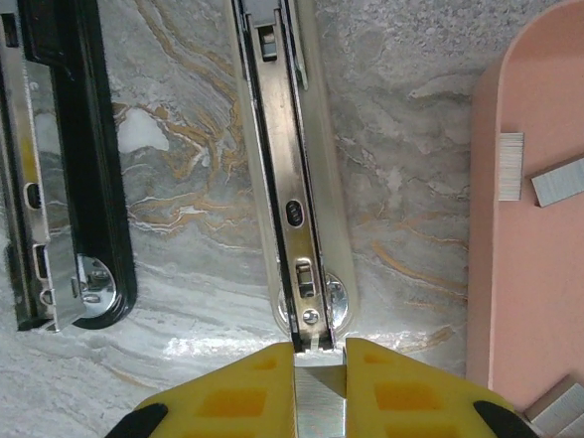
(1) If a torch held at the camera lights two identical objects, which ends up lit more weakly, the long black-and-chrome stapler located at (92, 175) or the silver staple strip located at (320, 402)?
Solution: the long black-and-chrome stapler
(2) From the viewpoint of someone looking back toward the camera, is the silver staple strip located at (320, 402) left of the long black-and-chrome stapler located at (92, 175)?
Solution: yes
(3) Which half of a mirrored copy of this photo contains the long black-and-chrome stapler located at (92, 175), left or right?
Solution: right
(4) Trimming the image upward from its lower edge, which of the silver staple strip located at (320, 402) or the long black-and-chrome stapler located at (92, 175) is the first to be trimmed off?
Solution: the silver staple strip
(5) Would an on-camera flash light the silver staple strip located at (320, 402) more strongly than the long black-and-chrome stapler located at (92, 175)?
Solution: yes
